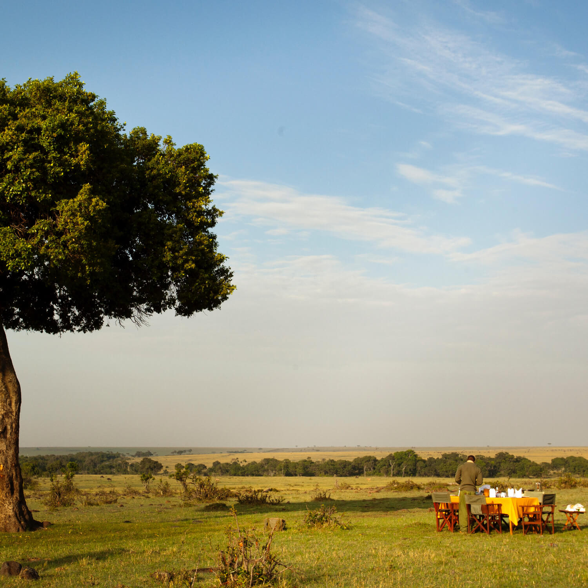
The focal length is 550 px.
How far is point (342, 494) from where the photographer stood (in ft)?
127

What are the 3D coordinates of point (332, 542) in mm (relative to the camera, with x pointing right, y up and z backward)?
(1014, -6601, -14680)

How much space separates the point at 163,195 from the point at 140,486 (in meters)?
39.9

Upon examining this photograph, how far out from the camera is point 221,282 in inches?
845

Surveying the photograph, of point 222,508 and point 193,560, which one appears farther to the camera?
point 222,508

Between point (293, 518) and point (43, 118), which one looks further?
point (293, 518)

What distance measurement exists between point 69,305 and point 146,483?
90.3ft

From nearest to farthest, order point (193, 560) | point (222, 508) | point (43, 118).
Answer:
point (193, 560), point (43, 118), point (222, 508)

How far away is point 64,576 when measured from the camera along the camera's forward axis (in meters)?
10.2

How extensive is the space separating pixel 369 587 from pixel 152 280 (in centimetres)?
1498

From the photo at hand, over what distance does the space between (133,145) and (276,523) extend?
49.8 ft

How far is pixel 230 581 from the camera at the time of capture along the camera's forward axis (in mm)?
8938

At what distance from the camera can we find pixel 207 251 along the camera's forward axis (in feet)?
69.0

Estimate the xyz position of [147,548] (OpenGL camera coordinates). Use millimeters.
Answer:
(-3583, -6223, -13500)

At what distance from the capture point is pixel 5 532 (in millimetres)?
17688

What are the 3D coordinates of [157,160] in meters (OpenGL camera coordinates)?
(-5.25, 5.16, -21.33)

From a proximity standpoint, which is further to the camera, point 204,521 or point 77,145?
point 204,521

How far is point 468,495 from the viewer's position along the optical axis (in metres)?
15.3

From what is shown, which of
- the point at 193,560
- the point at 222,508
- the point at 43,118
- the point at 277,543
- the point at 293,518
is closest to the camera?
the point at 193,560

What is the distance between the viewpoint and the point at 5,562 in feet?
33.5

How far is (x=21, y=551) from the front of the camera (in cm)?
1333

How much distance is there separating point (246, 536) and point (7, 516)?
12.4m

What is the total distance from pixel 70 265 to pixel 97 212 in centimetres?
188
